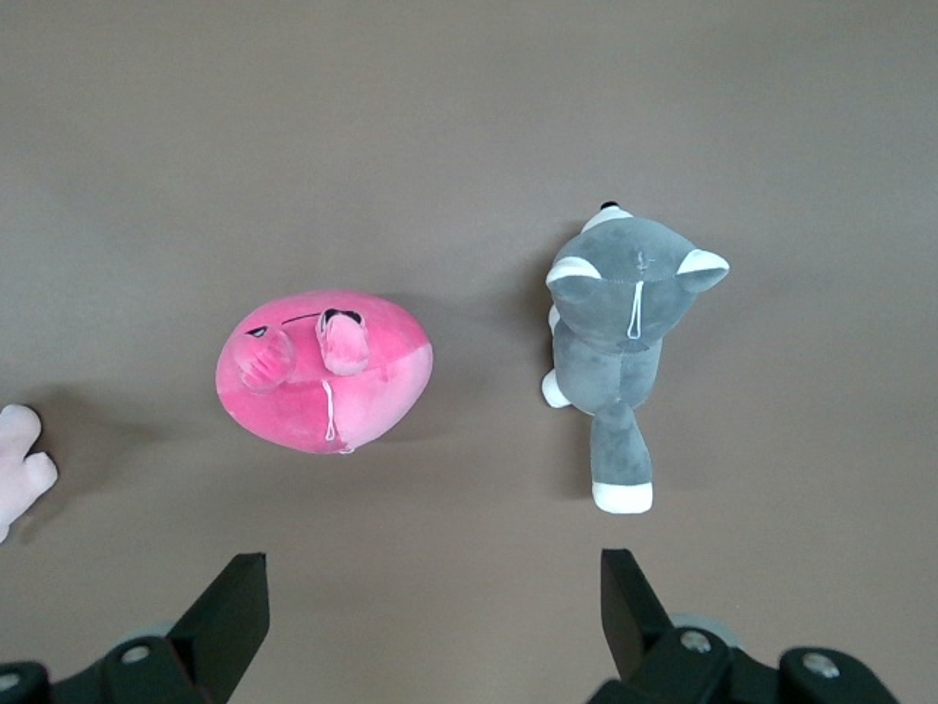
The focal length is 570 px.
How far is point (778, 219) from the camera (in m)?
0.588
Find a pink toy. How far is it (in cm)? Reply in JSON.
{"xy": [320, 370], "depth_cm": 43.9}
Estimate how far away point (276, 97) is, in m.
0.568
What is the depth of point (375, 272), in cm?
58.6
